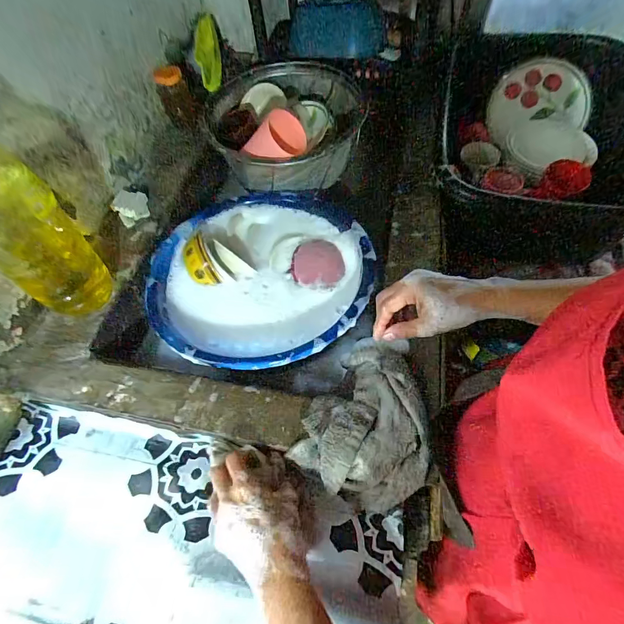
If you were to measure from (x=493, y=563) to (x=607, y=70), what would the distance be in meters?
1.062

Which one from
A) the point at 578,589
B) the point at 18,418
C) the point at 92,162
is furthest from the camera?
the point at 92,162

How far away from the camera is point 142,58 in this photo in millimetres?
713

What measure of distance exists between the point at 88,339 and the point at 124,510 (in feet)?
0.765

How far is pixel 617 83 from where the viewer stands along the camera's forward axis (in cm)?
83.8

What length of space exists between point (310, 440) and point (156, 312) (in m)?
0.327

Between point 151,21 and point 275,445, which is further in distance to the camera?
point 151,21

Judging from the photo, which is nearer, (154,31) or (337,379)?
(337,379)

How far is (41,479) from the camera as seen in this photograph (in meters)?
0.468

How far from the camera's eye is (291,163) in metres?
0.632

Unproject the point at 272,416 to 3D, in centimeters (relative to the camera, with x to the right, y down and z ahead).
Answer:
(-4.9, 12.8, 45.1)

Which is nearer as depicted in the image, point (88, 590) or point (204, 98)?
point (88, 590)

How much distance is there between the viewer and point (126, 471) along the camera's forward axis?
0.470 metres

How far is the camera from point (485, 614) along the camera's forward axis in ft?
1.067

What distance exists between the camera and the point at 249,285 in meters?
0.610

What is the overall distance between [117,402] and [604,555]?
48.4 centimetres

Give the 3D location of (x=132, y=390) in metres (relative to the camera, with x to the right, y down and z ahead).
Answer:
(-0.235, 0.103, 0.479)

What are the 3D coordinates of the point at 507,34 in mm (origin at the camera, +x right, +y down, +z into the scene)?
(434, -618, 814)

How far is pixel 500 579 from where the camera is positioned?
0.955 feet

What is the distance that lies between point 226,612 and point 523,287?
446 mm

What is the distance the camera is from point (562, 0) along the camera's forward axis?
75.9cm

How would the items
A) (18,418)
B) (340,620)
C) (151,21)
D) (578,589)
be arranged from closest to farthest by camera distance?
(578,589) → (340,620) → (18,418) → (151,21)

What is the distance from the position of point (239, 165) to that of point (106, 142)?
238 mm
